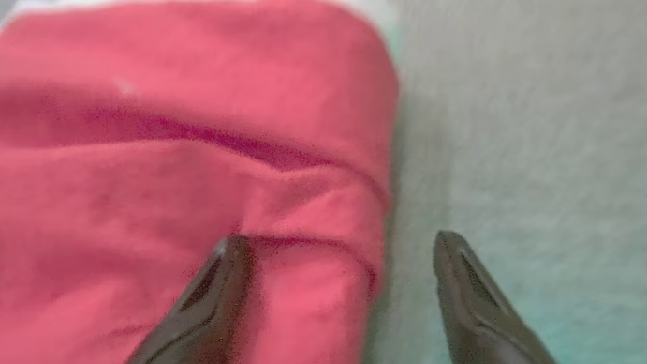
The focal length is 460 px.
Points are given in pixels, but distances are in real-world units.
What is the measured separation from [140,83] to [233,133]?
0.025 metres

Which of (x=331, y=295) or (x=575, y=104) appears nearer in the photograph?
(x=331, y=295)

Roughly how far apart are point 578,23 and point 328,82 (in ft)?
0.358

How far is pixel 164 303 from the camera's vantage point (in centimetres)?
9.5

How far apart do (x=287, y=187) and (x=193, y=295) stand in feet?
0.097

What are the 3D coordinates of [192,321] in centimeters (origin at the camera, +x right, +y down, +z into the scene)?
(-2.4, 2.5, 8.2)

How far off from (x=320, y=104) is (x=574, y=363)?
78 mm

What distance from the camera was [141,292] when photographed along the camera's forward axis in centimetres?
9.5

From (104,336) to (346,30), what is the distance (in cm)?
8.3

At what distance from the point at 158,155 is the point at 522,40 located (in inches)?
4.99

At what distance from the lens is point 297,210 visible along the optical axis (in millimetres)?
99

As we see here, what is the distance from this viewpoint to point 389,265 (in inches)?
4.59

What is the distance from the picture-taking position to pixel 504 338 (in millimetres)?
77

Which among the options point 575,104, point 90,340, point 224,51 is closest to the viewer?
point 90,340

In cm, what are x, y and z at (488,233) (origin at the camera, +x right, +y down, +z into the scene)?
(4.2, 1.3, 11.7)

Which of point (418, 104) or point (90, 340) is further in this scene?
point (418, 104)

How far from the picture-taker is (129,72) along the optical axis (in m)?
0.109

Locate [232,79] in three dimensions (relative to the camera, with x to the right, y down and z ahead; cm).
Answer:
(-2.0, -2.3, 10.5)

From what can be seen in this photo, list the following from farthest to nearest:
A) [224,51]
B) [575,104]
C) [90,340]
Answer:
[575,104], [224,51], [90,340]

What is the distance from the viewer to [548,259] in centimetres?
10.9

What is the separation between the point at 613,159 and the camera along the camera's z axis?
0.402 ft

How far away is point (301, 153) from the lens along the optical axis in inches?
4.01

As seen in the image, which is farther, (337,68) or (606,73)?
(606,73)
